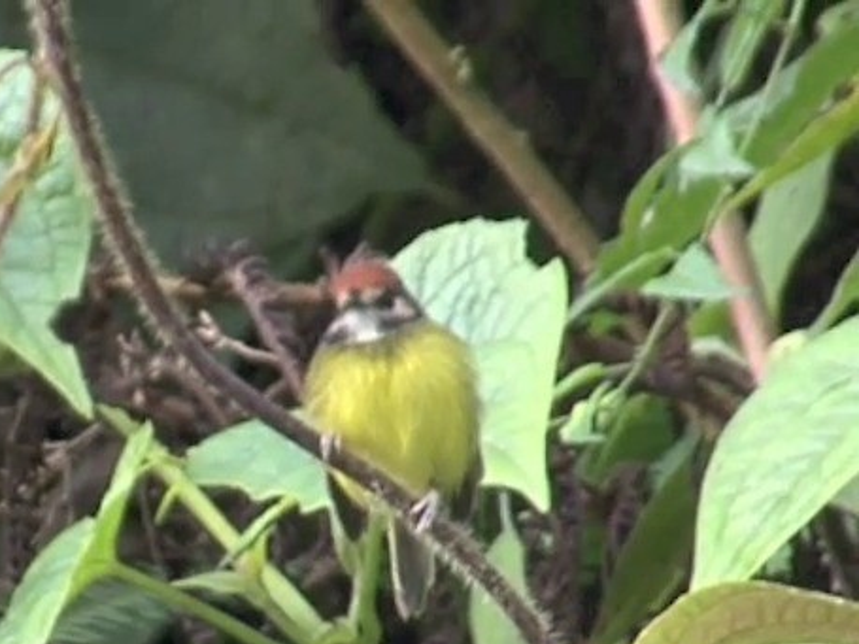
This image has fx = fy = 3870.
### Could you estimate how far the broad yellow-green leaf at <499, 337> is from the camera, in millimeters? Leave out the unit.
1028

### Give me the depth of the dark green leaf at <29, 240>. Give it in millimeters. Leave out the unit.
1001

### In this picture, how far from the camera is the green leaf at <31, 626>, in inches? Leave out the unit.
38.7

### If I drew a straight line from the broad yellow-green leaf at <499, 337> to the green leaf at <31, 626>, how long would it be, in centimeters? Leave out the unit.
15.0

